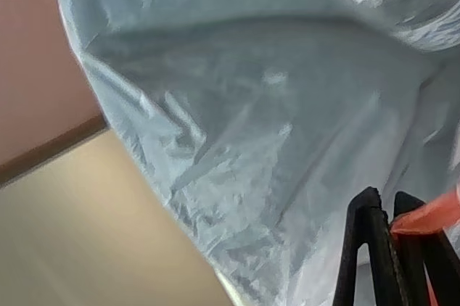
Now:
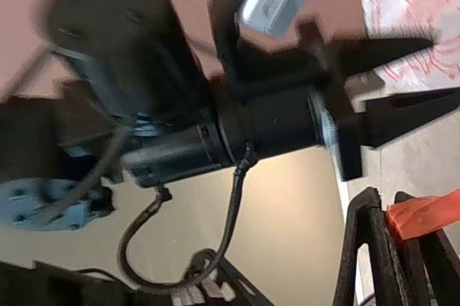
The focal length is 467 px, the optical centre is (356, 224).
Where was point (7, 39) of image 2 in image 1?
out of view
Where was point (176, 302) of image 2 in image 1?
out of view
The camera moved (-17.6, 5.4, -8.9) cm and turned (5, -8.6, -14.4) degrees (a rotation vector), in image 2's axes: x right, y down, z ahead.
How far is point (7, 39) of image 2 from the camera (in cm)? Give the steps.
Same point in image 1: out of view, so can't triangulate
Estimated depth ~ 50.5 cm
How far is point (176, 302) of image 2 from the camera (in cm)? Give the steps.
Same point in image 1: out of view, so can't triangulate
Estimated depth ~ 55.1 cm
